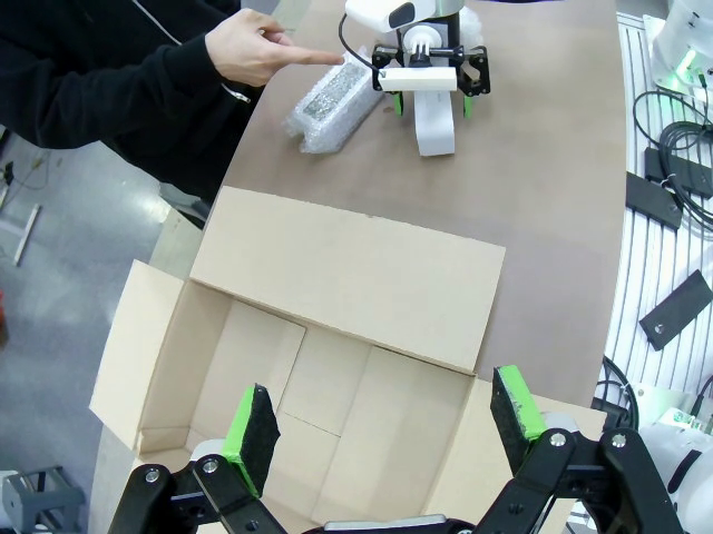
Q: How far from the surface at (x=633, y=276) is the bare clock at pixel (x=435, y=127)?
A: Roughly 405 mm in a straight line.
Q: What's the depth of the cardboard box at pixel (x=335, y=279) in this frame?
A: That's 408 mm.
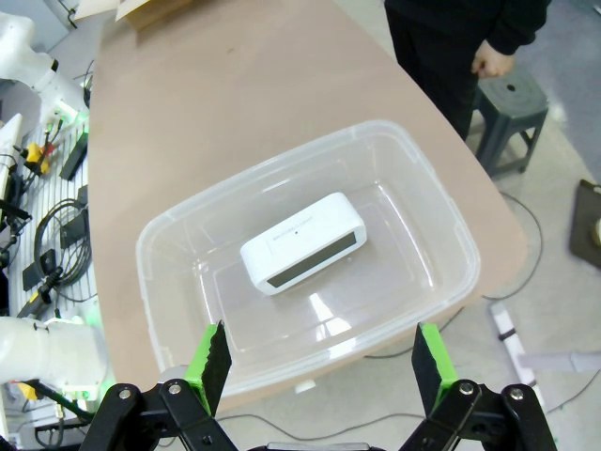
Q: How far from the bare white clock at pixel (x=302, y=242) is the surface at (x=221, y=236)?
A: Roughly 133 mm in a straight line.
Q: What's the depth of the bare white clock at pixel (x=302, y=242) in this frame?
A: That's 352 mm.
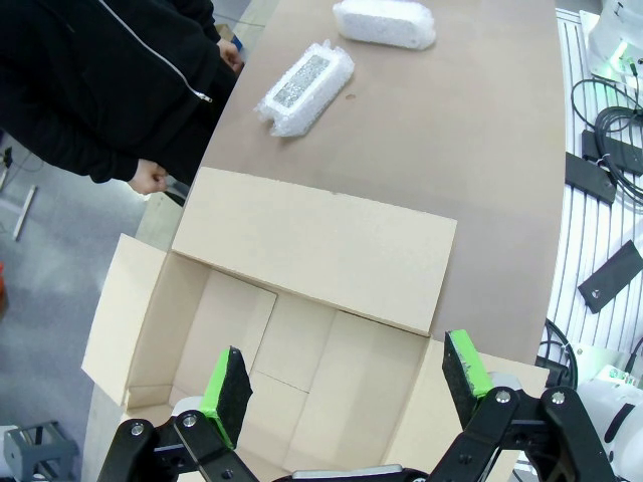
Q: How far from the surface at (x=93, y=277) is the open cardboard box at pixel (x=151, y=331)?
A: Roughly 1783 mm in a straight line.
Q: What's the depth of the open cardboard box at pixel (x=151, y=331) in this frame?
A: That's 464 mm.
